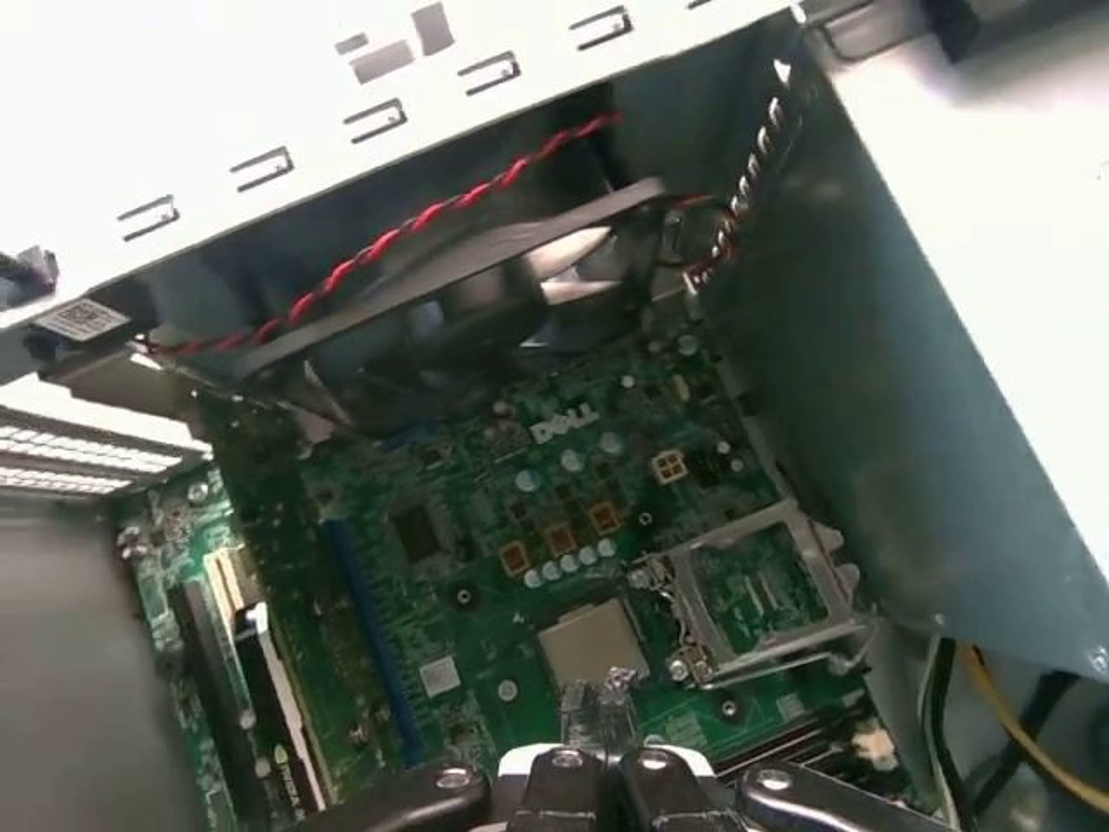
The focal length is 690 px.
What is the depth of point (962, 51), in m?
0.133
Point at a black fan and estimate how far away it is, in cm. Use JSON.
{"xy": [513, 285], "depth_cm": 16.3}
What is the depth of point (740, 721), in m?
0.250
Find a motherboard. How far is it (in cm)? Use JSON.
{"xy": [371, 607], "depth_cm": 26.2}
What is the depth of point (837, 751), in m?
0.241
